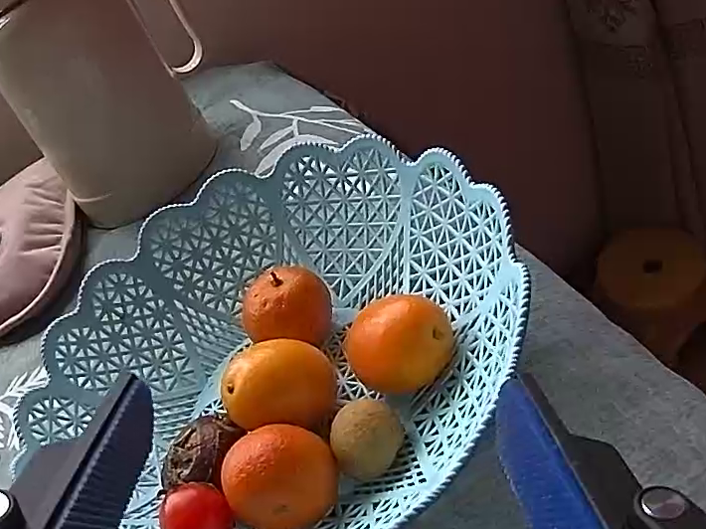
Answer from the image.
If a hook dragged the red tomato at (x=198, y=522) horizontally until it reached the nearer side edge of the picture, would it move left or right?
Left.
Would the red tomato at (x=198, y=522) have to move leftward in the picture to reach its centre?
No.
